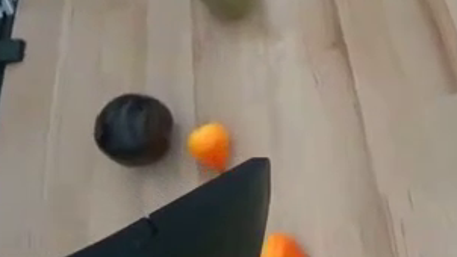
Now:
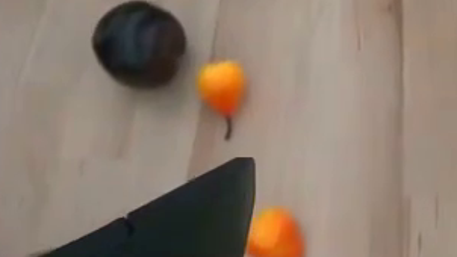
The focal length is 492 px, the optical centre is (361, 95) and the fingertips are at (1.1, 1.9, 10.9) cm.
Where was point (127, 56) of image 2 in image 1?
[126, 142]
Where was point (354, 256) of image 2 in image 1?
[352, 256]
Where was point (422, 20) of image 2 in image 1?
[364, 46]
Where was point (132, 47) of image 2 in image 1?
[128, 133]
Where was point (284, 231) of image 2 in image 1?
[287, 251]
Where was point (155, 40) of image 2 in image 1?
[145, 122]
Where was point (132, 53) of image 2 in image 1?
[129, 138]
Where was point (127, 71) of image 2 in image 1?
[129, 154]
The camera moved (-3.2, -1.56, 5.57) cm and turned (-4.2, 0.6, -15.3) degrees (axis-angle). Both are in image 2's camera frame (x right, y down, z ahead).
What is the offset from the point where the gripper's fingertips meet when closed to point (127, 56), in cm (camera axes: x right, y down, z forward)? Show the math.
Same point in image 1: (126, 142)
Lens distortion: small, but the parallax is too slight for a reliable depth
Depth ≈ 30.8 cm
Right of the camera = (x - centre x) × depth / focal length = (127 - 361) × 30.8 / 492 = -14.6 cm
Down from the camera = (y - centre y) × depth / focal length = (56 - 95) × 30.8 / 492 = -2.4 cm
Offset = (right, down, depth) - fingertips = (-14.6, -2.4, 30.8) - (1.1, 1.9, 10.9) = (-15.7, -4.3, 19.9) cm
If I closed now, would that point be between the fingertips? no
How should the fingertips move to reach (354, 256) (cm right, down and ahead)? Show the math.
Same point in image 1: (352, 256)
Lens distortion: small
With the camera's turn undone = (352, 256) rotated by (4.2, -0.6, 15.3) degrees = (311, 209)
Disparity in y = 209 - 256 = -47 px
Pixels from centre = 209 - 95 = 114 px
Depth = (focal length × move down - pixels from centre × move ahead) / disparity = (492 × (-1.56) - 114 × 5.57) / (-47) = (-767.52 - 634.98) / (-47) = -1402.5 / (-47) = 29.8 cm
Right of the camera = (x - centre x) × depth / focal length = (354 - 361) × 29.8 / 492 = -0.4 cm
Down from the camera = (y - centre y) × depth / focal length = (256 - 95) × 29.8 / 492 = 9.8 cm
Offset = (right, down, depth) - fingertips = (-0.4, 9.8, 29.8) - (1.1, 1.9, 10.9) = (-1.5, 7.9, 18.9) cm
If I closed now, would that point be between the fingertips? no
